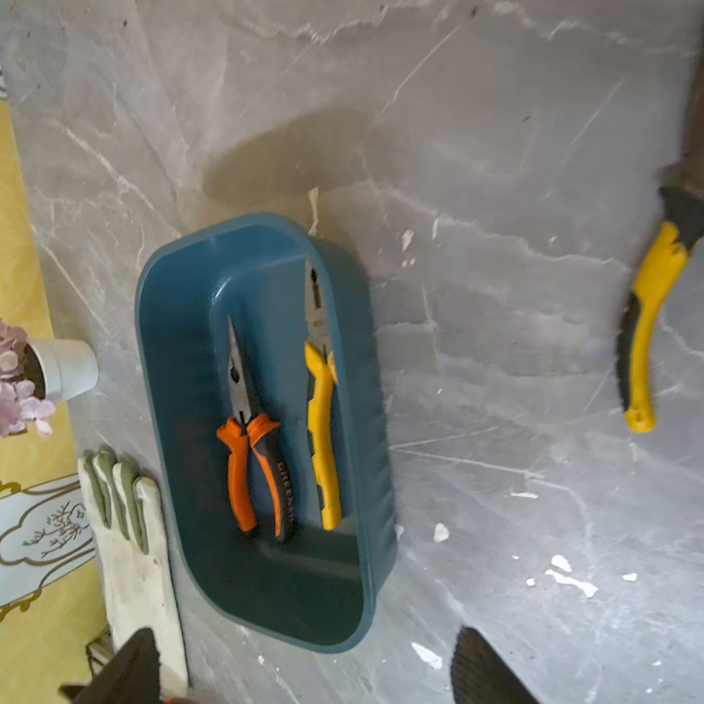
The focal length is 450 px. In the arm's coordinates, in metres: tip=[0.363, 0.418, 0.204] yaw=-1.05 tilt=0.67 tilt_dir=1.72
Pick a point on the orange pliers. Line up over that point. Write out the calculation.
Orange pliers: at (249, 428)
Where the gripper would land: (508, 428)
Error right in the image ~ -0.169 m
Error up in the image ~ -0.026 m
Image right, in the arm's axes = (cos(yaw), sin(yaw)) = (cos(-1.05), sin(-1.05)) = (0.498, -0.867)
Image up, in the arm's axes = (-sin(yaw), cos(yaw)) = (0.867, 0.498)
Move = error right * image right + error up * image up = -0.169 * (0.498, -0.867) + (-0.026) * (0.867, 0.498) = (-0.107, 0.134) m
New position = tip + move = (0.363, 0.418) + (-0.107, 0.134) = (0.256, 0.552) m
Distance to move = sqrt((-0.107)**2 + 0.134**2) = 0.171 m
Lined up to begin with (within 0.02 m)? 0.171 >= 0.02, so no
